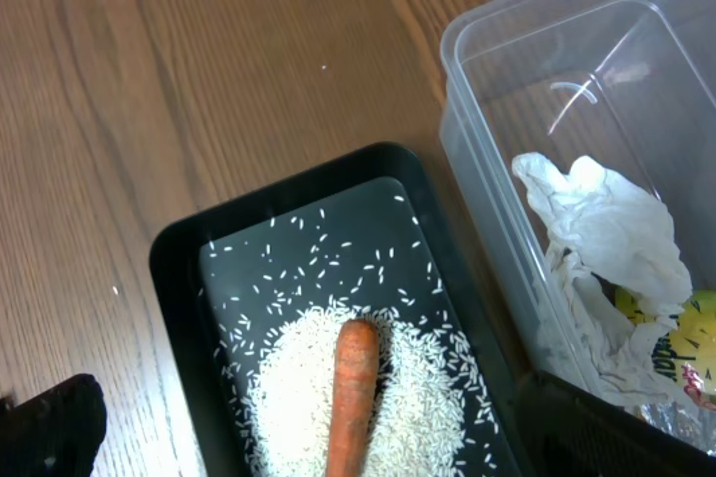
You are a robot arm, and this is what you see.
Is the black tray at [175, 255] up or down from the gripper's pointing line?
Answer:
down
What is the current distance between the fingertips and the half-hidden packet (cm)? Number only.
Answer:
28.0
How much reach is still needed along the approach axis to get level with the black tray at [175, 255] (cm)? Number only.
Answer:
19.8
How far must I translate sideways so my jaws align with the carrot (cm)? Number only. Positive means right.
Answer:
+2.9
